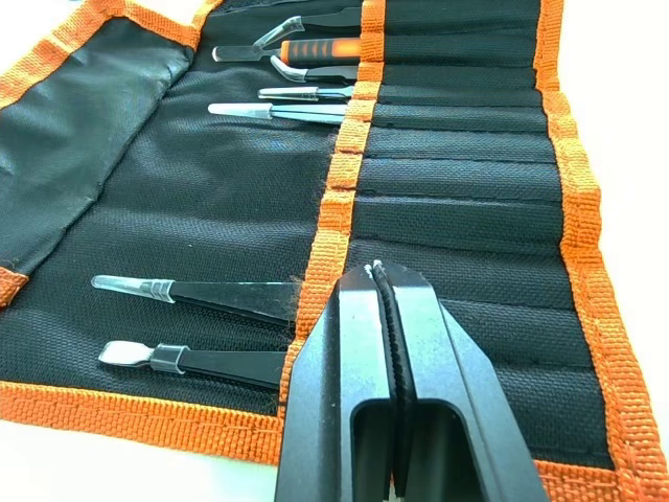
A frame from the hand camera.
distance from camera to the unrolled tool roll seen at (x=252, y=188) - 5.3 in.
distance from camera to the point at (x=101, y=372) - 4.0 in.
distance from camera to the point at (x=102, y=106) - 6.3 in.
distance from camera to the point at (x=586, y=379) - 3.5 in.
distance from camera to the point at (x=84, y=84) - 6.4 in.
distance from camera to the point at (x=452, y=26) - 6.4 in.
